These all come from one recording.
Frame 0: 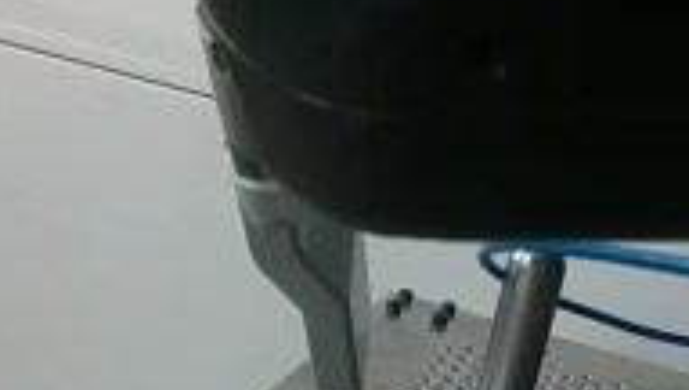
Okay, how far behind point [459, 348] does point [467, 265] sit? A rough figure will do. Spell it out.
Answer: Fifty-three centimetres.
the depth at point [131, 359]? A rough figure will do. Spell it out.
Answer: One hundred thirty-two centimetres.
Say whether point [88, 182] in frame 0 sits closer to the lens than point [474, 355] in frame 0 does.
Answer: No.
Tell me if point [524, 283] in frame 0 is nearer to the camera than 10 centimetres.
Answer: No.
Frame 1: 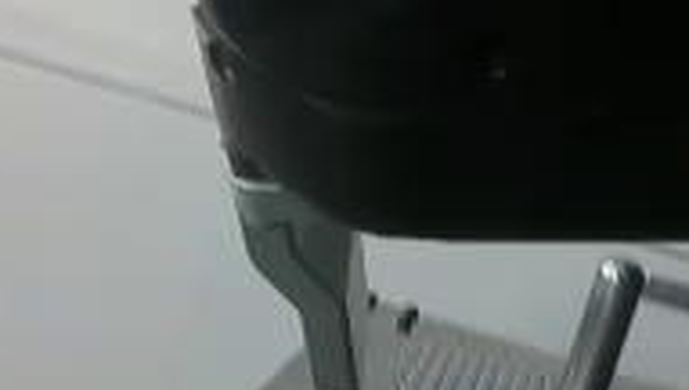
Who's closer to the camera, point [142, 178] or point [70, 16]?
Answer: Point [142, 178].
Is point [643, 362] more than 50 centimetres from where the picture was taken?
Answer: Yes.
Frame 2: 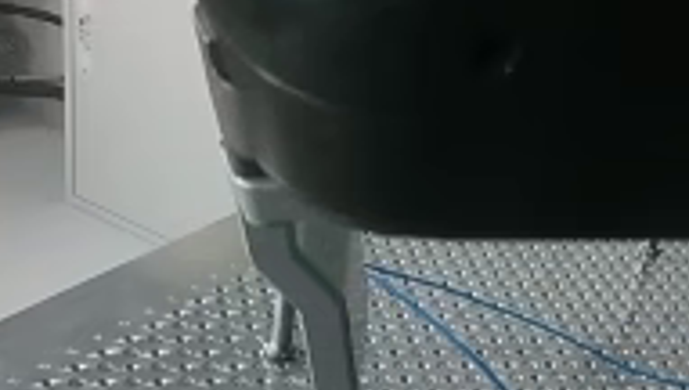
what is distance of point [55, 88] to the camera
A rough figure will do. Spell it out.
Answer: Two hundred thirty-nine centimetres.
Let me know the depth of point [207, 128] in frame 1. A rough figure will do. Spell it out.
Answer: One hundred twenty-four centimetres.
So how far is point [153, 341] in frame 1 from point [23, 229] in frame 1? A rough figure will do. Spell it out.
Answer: Nineteen centimetres.
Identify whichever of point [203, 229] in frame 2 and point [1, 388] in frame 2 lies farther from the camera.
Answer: Point [203, 229] in frame 2.
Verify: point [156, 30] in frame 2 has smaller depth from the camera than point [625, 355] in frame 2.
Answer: No.
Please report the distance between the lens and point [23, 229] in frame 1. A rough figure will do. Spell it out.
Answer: One hundred thirty-two centimetres.
